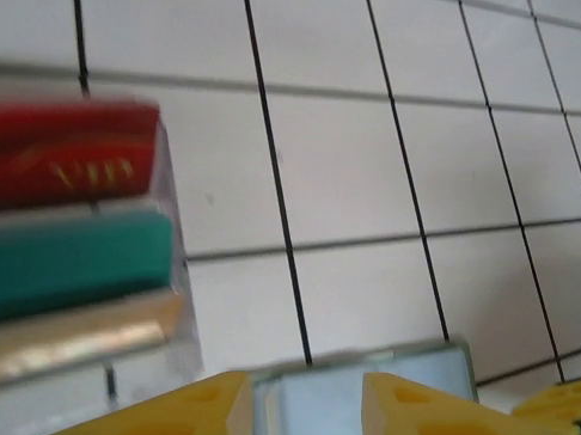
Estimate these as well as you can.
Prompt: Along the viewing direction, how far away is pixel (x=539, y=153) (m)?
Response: 0.391

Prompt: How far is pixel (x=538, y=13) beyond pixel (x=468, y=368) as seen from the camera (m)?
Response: 0.155

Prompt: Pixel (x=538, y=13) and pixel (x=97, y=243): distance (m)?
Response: 0.464

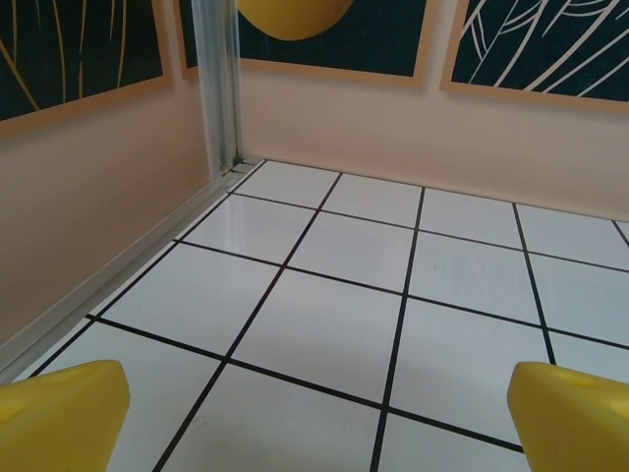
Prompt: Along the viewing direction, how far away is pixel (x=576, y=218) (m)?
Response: 0.411

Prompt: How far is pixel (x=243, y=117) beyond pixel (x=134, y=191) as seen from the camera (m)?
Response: 0.139

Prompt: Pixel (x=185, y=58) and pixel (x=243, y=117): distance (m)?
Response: 0.108

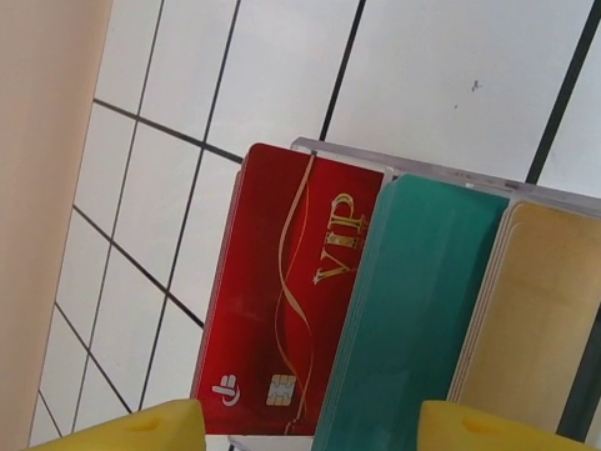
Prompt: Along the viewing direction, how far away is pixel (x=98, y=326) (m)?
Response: 0.403

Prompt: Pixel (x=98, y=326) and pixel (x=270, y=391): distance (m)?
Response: 0.294

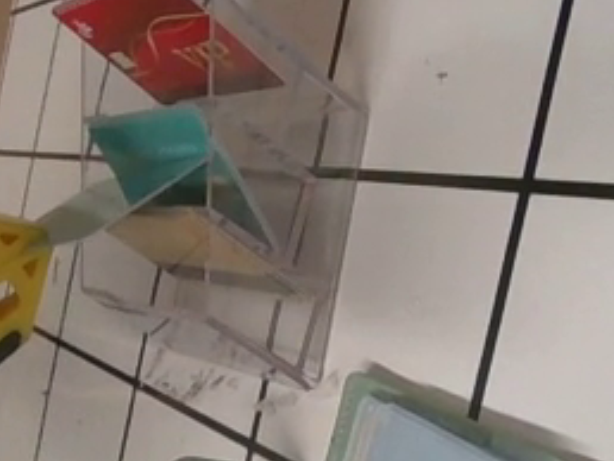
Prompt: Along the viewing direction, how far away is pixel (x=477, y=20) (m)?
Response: 0.284

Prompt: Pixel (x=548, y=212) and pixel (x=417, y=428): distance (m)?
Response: 0.066

